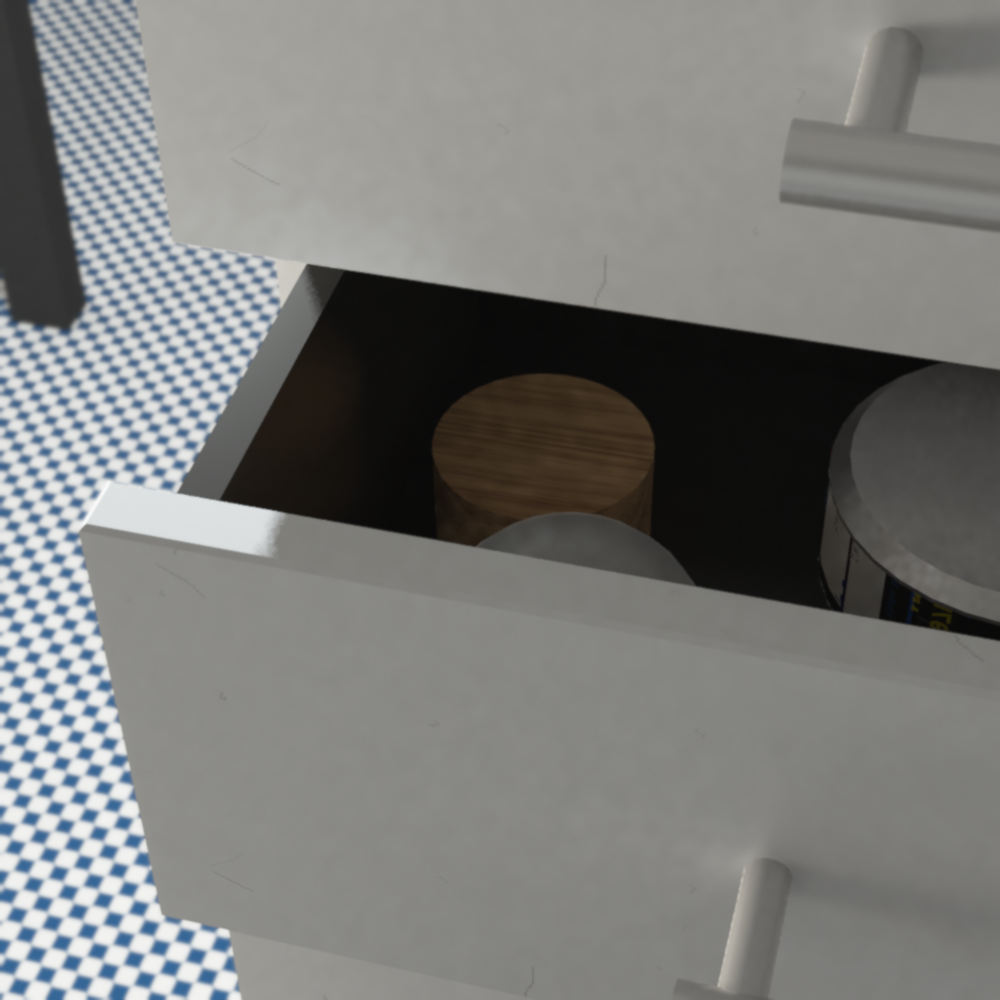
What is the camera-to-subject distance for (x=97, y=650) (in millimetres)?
2213

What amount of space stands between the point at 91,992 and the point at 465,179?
5.583 ft

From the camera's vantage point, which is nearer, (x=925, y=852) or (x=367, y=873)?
(x=925, y=852)

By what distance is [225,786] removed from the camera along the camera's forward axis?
0.36 m

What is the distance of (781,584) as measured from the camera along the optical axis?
0.45 meters

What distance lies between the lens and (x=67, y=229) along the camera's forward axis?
256.6 centimetres

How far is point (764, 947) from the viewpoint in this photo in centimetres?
31.8

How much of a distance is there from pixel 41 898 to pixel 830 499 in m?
1.67

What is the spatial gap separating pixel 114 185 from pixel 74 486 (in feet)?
2.07

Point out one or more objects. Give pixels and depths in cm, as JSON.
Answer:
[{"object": "cylinder", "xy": [540, 456], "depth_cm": 44.5}]

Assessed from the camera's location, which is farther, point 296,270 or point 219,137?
point 296,270

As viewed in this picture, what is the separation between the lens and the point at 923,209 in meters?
0.26

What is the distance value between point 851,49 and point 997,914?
13.9 centimetres

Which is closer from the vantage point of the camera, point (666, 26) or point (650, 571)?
point (666, 26)

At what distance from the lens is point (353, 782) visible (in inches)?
13.63

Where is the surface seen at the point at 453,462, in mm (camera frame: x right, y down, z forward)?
(-10, -8, 444)

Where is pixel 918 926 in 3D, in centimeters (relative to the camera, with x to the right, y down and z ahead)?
(6.8, 7.0, 33.2)

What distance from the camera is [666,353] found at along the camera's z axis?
1.684ft
